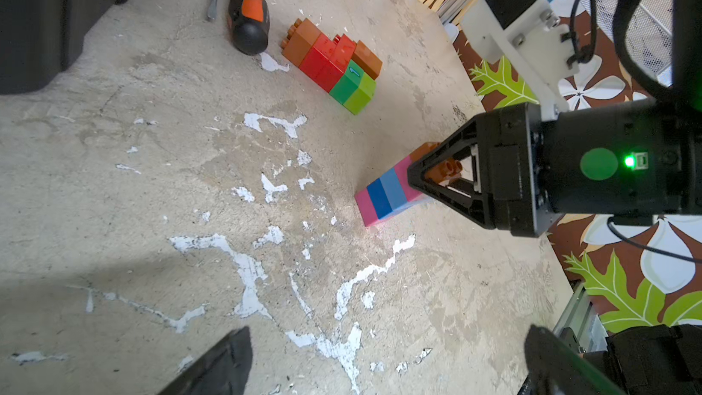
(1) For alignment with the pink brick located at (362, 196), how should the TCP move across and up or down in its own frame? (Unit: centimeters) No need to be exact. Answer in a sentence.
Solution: The in-plane displacement from the gripper axis to the pink brick located at (362, 196) amounts to 3 cm left and 5 cm down.
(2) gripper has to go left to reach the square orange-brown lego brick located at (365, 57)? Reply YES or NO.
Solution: YES
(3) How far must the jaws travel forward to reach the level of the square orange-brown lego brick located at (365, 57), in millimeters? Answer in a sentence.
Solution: Depth-wise, along the approach, the square orange-brown lego brick located at (365, 57) lies in front of the fingers by 307 mm.
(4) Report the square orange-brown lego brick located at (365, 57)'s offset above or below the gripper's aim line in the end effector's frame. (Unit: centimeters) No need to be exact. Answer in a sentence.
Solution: The TCP, moving up or down in the end effector's frame to center on the square orange-brown lego brick located at (365, 57), needs to go 6 cm up.
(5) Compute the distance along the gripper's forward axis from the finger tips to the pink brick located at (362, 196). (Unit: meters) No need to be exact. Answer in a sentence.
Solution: Moving straight along its axis, the tool tip reaches the level of the pink brick located at (362, 196) after 0.18 m.
